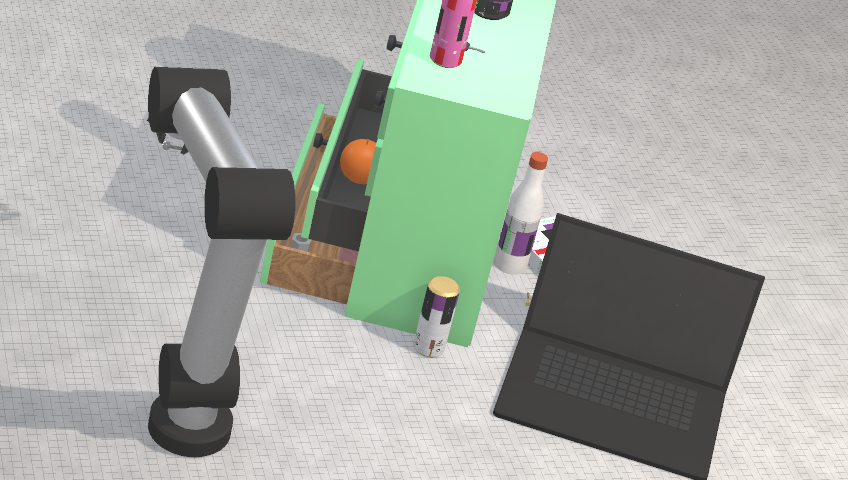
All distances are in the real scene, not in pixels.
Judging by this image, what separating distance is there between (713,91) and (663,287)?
3.267 feet

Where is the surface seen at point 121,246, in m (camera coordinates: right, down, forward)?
(-0.509, 0.011, 3.630)

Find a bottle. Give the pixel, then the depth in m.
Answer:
[522, 219], 3.720 m

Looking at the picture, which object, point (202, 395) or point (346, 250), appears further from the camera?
point (346, 250)

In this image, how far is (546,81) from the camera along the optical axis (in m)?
4.359

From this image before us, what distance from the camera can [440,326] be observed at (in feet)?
11.513

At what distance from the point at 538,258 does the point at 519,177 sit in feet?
0.974

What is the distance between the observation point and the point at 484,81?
3405 millimetres

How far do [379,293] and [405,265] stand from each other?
0.074 metres

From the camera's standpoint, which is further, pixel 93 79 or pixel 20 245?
pixel 93 79

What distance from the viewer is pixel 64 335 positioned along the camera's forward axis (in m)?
3.411

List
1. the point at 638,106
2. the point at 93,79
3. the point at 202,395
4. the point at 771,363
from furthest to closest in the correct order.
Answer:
the point at 638,106, the point at 93,79, the point at 771,363, the point at 202,395

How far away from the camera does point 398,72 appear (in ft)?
11.161

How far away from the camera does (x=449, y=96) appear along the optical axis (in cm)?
334.7

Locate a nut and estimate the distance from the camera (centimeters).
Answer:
[300,242], 368.6 centimeters

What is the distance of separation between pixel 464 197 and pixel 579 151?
0.780 meters

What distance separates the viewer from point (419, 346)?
11.619 ft

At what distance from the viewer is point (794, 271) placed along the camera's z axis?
3.973 meters

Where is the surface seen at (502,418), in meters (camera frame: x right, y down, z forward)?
(0.126, 0.286, 3.454)
